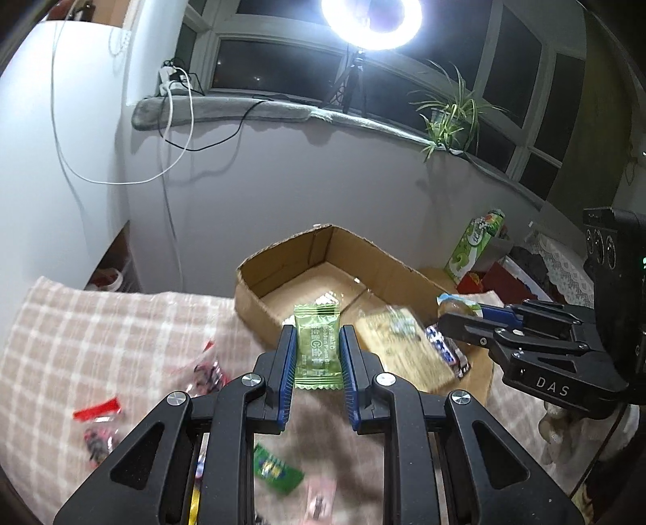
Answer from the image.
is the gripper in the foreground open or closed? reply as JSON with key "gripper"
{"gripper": "closed"}
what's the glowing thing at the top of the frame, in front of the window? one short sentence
It's a lit ring light.
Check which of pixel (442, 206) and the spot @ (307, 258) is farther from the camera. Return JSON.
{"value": "pixel (442, 206)"}
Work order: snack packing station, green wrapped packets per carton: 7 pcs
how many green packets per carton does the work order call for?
7 pcs per carton
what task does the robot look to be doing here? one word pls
Packing
